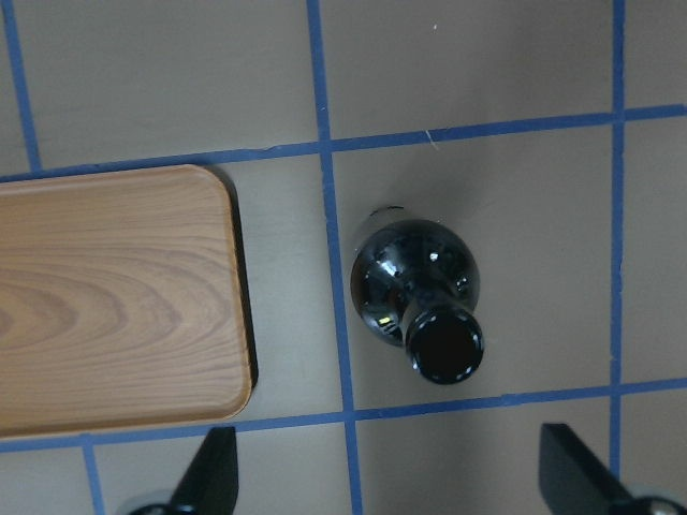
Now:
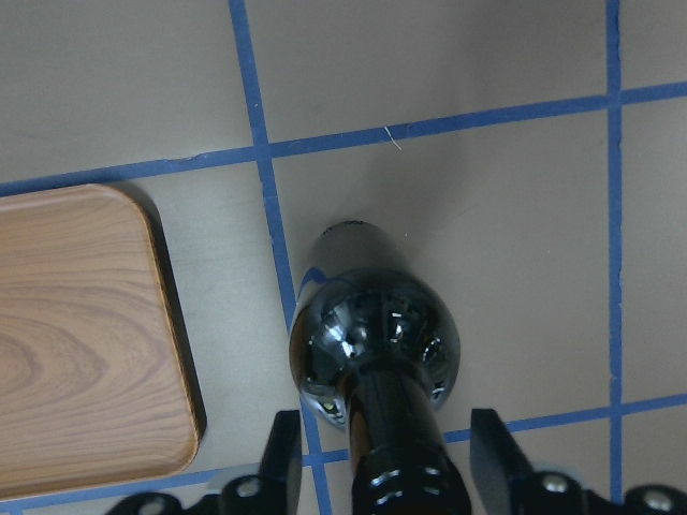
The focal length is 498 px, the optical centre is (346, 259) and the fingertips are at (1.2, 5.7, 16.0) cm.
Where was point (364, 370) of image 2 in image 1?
[406, 281]
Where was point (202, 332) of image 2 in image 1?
[262, 295]
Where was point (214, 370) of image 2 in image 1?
[269, 329]
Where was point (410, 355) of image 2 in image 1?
[445, 274]
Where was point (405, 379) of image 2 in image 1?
[441, 291]
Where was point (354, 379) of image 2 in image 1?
[401, 293]
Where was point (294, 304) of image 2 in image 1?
[341, 275]
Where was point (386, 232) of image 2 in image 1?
[422, 216]
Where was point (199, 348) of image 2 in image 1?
[258, 308]
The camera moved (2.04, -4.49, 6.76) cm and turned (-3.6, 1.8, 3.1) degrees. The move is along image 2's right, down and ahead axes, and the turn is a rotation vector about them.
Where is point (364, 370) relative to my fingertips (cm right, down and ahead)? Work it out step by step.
Match in image 1: (406, 281)
Lens distortion: small
Without the rotation = (406, 281) rotated by (3.6, -1.8, -3.1) degrees = (390, 247)
Parallax in y = 247 - 370 = -123 px
Pixels from centre = 247 - 259 = -12 px
Depth = (focal length × move down - pixels from centre × move ahead) / parallax = (498 × (-4.49) - (-12) × 6.76) / (-123) = (-2236.02 - (-81.12)) / (-123) = -2154.9 / (-123) = 17.5 cm
Right of the camera = (x - centre x) × depth / focal length = (364 - 346) × 17.5 / 498 = 0.6 cm
Down from the camera = (y - centre y) × depth / focal length = (370 - 259) × 17.5 / 498 = 3.9 cm
Offset = (right, down, depth) - fingertips = (0.6, 3.9, 17.5) - (1.2, 5.7, 16.0) = (-0.6, -1.8, 1.5) cm
If I closed now, would that point be between the fingertips? no
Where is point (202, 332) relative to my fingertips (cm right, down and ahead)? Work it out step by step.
Match in image 1: (262, 295)
Lens distortion: small
Without the rotation = (262, 295) rotated by (3.6, -1.8, -3.1) degrees = (247, 269)
Parallax in y = 269 - 332 = -63 px
Pixels from centre = 269 - 259 = 10 px
Depth = (focal length × move down - pixels from centre × move ahead) / parallax = (498 × (-4.49) - 10 × 6.76) / (-63) = (-2236.02 - 67.6) / (-63) = -2303.62 / (-63) = 36.6 cm
Right of the camera = (x - centre x) × depth / focal length = (202 - 346) × 36.6 / 498 = -10.6 cm
Down from the camera = (y - centre y) × depth / focal length = (332 - 259) × 36.6 / 498 = 5.4 cm
Offset = (right, down, depth) - fingertips = (-10.6, 5.4, 36.6) - (1.2, 5.7, 16.0) = (-11.8, -0.3, 20.6) cm
If I closed now, would that point be between the fingertips? no
